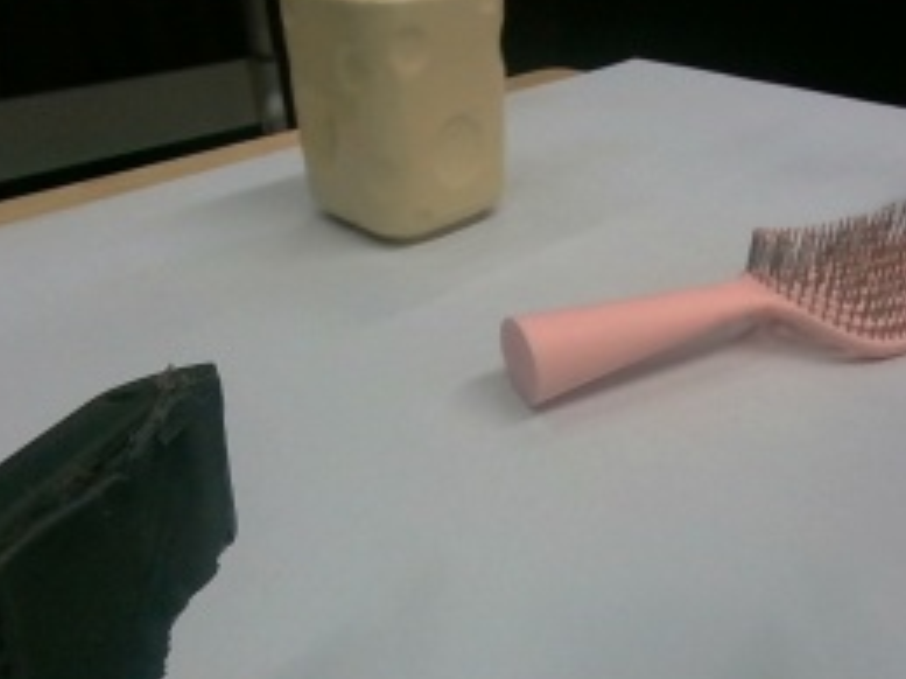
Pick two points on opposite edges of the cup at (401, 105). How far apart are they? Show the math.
True size ≈ 9.8 cm
Endpoints: (295, 105), (501, 105)
Size in the image = 501 − 295 = 206 px
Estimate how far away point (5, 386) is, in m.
0.268
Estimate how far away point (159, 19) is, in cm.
171.1
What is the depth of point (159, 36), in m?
1.728
